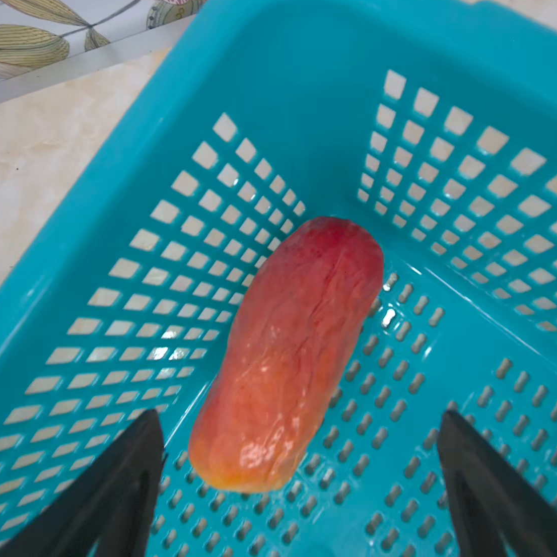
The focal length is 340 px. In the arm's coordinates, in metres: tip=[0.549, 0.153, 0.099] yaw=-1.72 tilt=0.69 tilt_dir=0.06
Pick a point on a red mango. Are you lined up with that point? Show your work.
Red mango: pixel (289, 356)
Where the gripper would land, going straight down: (323, 404)
Offset right in the image ≈ -0.012 m
Offset up in the image ≈ 0.017 m
Image right, in the arm's axes = (cos(yaw), sin(yaw)) = (cos(-1.72), sin(-1.72)) = (-0.149, -0.989)
Image up, in the arm's axes = (-sin(yaw), cos(yaw)) = (0.989, -0.149)
Move = offset right · image right + offset up · image up = -0.012 · (-0.149, -0.989) + 0.017 · (0.989, -0.149) = (0.019, 0.009) m
Goal = tip + move = (0.549, 0.153) + (0.019, 0.009) = (0.568, 0.162) m
Distance to move = √(0.019² + 0.009²) = 0.021 m
Lined up (within 0.02 m)? 0.021 ≥ 0.02, so no
